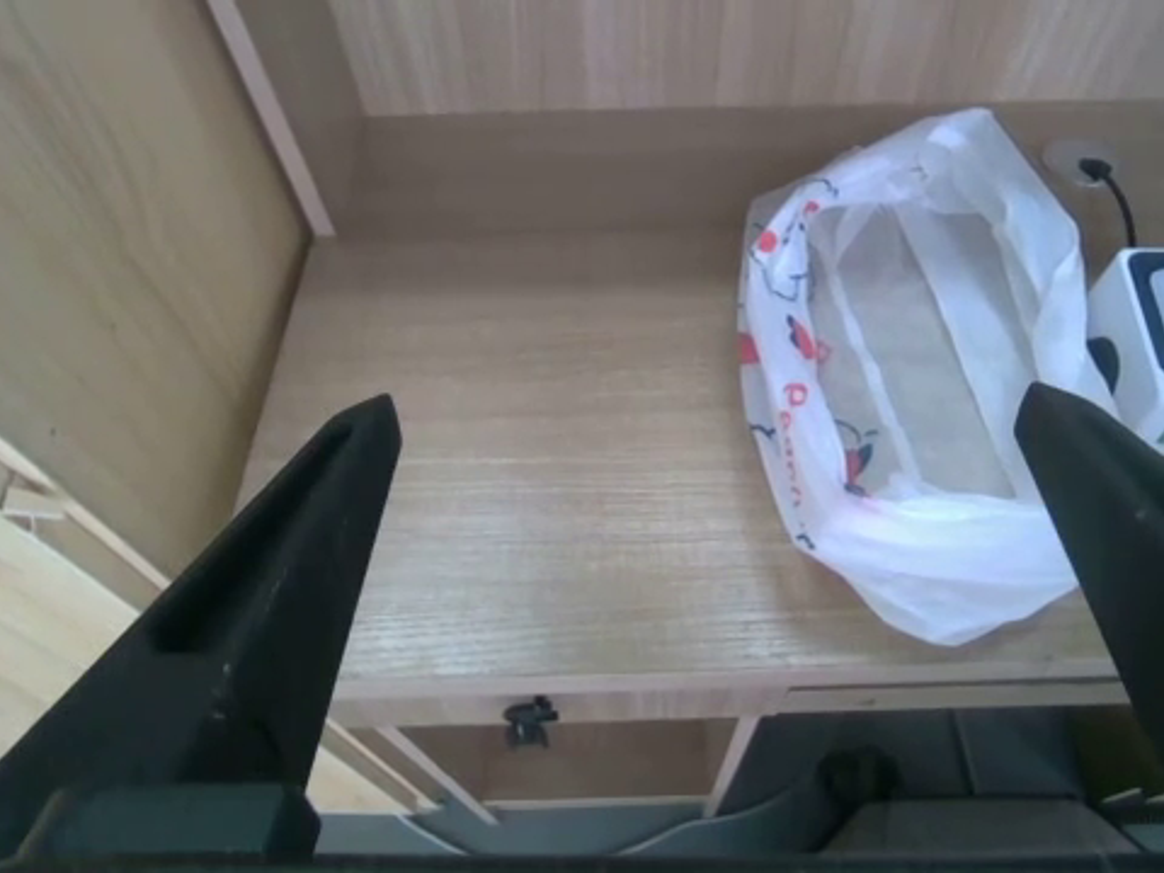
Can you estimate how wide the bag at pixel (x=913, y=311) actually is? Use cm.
Roughly 20.0 cm.
